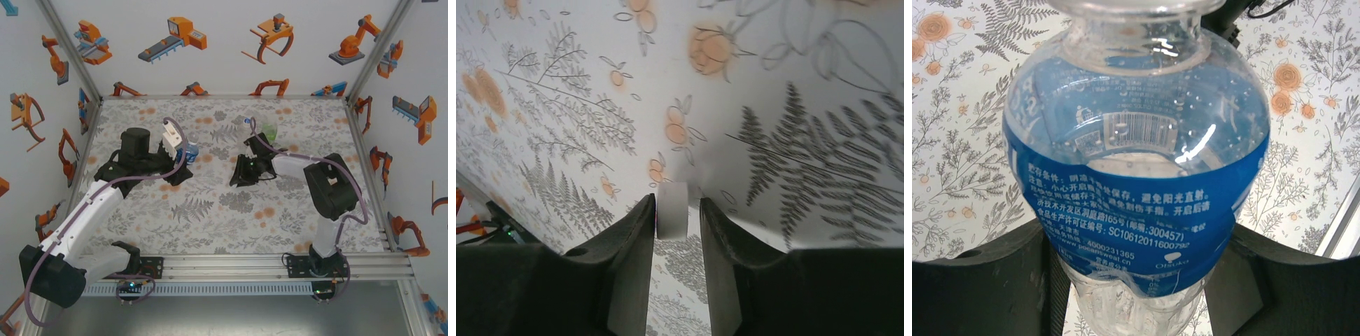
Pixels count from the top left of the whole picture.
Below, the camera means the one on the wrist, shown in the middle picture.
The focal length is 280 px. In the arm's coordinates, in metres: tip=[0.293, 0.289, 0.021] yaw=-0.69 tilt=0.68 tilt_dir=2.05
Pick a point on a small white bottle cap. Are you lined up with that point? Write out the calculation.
Small white bottle cap: pixel (672, 210)
Spot straight below the gripper: (678, 202)
Error right in the picture ~ 0.004 m
Error up in the picture ~ 0.003 m
Picture right, in the arm's axes = (cos(yaw), sin(yaw)) = (cos(-0.69), sin(-0.69)) = (0.771, -0.637)
Picture up, in the arm's axes = (-sin(yaw), cos(yaw)) = (0.637, 0.771)
Move = error right * picture right + error up * picture up = 0.004 * (0.771, -0.637) + 0.003 * (0.637, 0.771) = (0.005, 0.000) m
New position = tip + move = (0.293, 0.289) + (0.005, 0.000) = (0.298, 0.289) m
Distance to move = sqrt(0.005**2 + 0.000**2) = 0.005 m
Lined up (within 0.02 m)? 0.005 < 0.02, so yes
